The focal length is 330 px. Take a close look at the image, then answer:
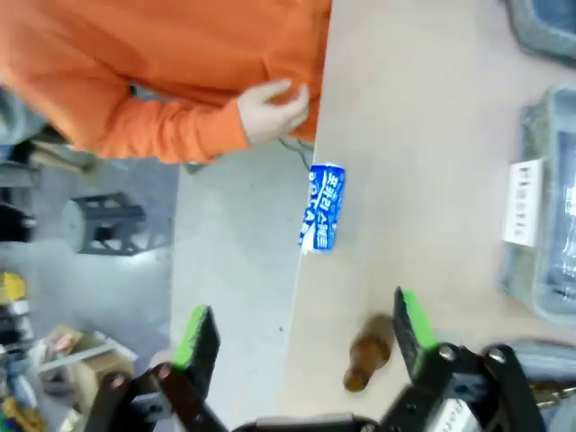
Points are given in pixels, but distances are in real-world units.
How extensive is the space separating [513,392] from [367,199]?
0.415 metres

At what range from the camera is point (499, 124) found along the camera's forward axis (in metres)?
0.386

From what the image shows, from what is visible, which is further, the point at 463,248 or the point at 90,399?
the point at 90,399

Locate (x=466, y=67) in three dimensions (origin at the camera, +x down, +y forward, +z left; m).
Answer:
(-0.229, 0.397, -0.264)

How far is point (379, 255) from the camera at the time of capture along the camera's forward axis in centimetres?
46.8

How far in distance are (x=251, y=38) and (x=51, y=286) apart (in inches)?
118.82

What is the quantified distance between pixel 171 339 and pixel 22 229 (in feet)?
7.159

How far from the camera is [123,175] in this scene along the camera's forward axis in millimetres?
1927

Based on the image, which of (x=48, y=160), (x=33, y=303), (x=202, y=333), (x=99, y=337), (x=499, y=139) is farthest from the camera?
(x=33, y=303)

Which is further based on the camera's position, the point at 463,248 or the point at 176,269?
the point at 176,269

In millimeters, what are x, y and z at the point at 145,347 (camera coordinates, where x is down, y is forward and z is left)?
(824, 1880, 939)

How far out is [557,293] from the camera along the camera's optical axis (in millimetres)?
345

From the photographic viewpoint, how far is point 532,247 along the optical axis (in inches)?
12.47

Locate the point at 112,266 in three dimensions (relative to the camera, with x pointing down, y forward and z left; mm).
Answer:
(309, 1997, 1214)

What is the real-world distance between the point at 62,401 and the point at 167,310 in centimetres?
128.3

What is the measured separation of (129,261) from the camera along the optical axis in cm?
192.2

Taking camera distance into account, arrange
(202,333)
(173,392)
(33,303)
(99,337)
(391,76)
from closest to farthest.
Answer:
(173,392)
(202,333)
(391,76)
(99,337)
(33,303)

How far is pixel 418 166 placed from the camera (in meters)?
0.440

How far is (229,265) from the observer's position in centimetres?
159.7

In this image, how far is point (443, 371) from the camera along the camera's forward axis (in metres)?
0.086

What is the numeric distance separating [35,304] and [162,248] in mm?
2197

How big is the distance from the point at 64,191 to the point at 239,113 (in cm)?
256.7

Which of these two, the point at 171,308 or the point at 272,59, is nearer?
the point at 272,59
